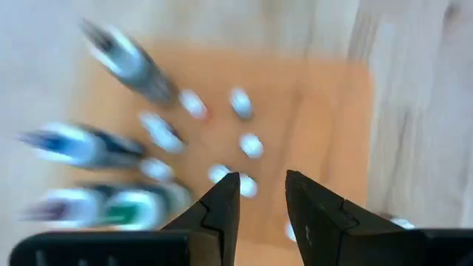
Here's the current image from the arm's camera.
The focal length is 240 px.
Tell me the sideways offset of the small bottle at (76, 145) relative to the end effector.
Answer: left: 13.4 centimetres
